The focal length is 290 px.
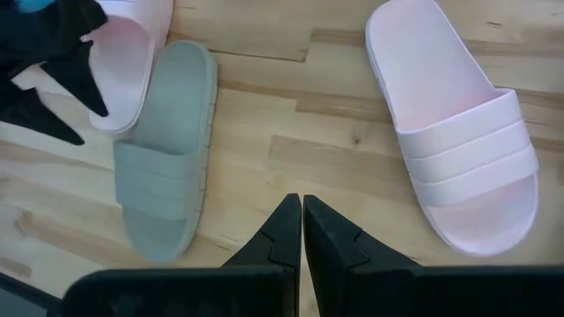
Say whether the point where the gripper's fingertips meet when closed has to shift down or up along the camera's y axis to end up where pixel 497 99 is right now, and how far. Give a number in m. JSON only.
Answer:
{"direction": "up", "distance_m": 0.064}

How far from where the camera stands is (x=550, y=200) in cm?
25.9

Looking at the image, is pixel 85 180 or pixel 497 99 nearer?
pixel 497 99

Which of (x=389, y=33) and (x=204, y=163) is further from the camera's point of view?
(x=204, y=163)

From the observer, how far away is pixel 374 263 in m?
0.060

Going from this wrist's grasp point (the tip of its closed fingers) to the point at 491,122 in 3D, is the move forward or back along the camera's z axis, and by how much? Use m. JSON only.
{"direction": "forward", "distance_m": 0.114}

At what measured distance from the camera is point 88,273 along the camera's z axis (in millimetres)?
394

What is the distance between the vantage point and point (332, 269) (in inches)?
2.80

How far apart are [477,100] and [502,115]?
40mm

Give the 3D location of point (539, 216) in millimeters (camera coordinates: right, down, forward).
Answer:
(236, 53, 260)

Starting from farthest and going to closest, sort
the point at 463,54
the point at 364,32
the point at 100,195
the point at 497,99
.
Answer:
the point at 100,195 > the point at 364,32 > the point at 463,54 > the point at 497,99

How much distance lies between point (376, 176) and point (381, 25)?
5.92 inches

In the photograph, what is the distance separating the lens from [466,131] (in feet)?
0.740

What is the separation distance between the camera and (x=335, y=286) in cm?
7.0

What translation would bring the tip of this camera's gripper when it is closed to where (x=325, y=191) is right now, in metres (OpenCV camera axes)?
(0.037, 0.018, 0.201)

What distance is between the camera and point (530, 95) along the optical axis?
0.885 ft

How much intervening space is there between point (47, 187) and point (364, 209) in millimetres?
439

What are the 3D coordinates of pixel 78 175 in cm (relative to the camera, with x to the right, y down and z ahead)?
(-28.3, 2.5, 39.6)

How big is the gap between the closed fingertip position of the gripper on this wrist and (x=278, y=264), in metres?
0.052

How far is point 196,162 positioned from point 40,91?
30.5 centimetres

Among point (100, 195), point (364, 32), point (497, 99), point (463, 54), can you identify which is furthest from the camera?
point (100, 195)

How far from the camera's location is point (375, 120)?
303mm

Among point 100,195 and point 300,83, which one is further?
point 100,195

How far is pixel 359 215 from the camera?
0.299 meters

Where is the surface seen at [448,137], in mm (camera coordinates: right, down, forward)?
(133, -16, 228)

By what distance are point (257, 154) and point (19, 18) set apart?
0.757 feet

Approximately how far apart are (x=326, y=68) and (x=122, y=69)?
0.847 ft
